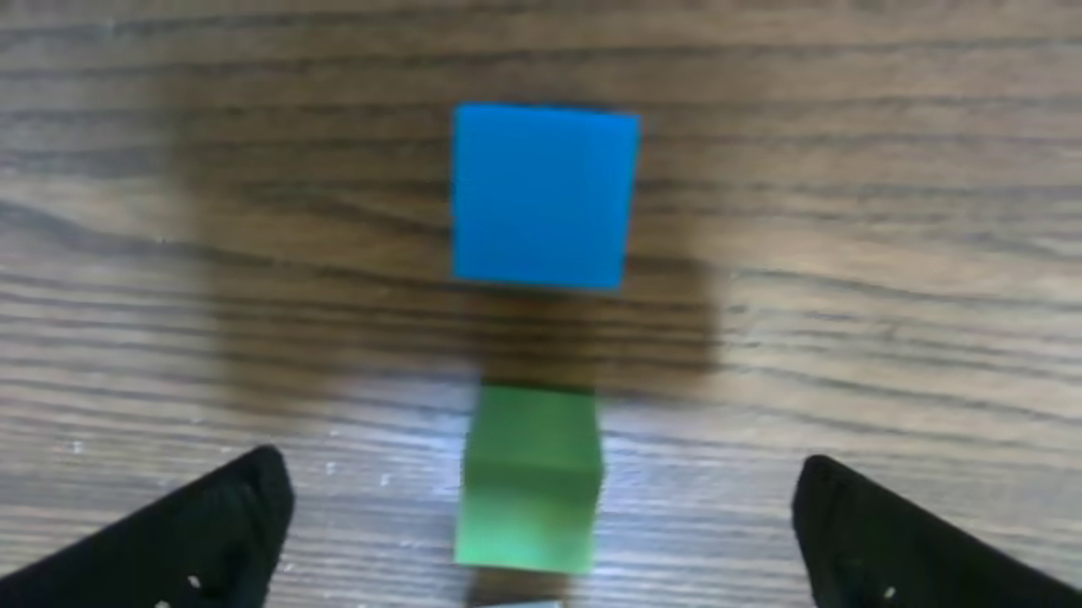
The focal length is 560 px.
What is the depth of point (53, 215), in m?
0.110
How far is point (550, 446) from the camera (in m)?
0.103
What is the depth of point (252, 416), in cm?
12.6
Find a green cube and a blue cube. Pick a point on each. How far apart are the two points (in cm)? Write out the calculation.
Green cube: at (531, 463), depth ≈ 9.8 cm
Blue cube: at (543, 157), depth ≈ 7.9 cm
Offset in the image plane ≈ 4.9 cm
Depth offset = 9.8 − 7.9 = 1.9 cm
Distance = √(offset in the image plane² + depth offset²) = √(4.9² + 1.9²) = 5.3 cm
